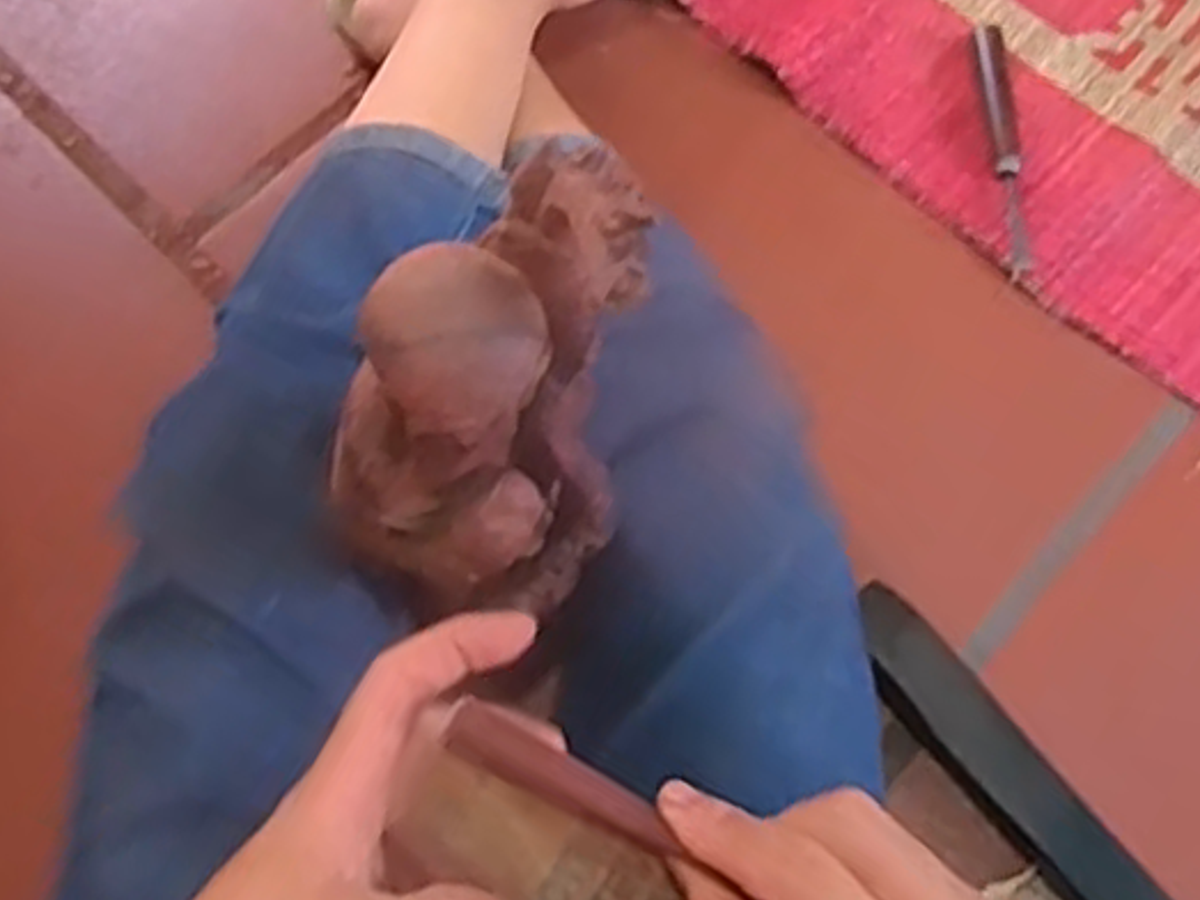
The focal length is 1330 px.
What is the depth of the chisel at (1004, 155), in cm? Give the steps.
Opposite edges: (984, 23), (1027, 287)
Physical span ≈ 16.9 cm
Span in pixels = sqrt((1027 - 984)^2 + (287 - 23)^2) = 267 px
Distance = focal length * physical span / span in pixels = 1330 * 16.9 / 267 = 84.2 cm
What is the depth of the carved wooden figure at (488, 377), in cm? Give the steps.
Opposite edges: (537, 142), (472, 612)
Physical span ≈ 15.6 cm
Span in pixels = sqrt((537 - 472)^2 + (612 - 142)^2) = 474 px
Distance = focal length * physical span / span in pixels = 1330 * 15.6 / 474 = 43.8 cm
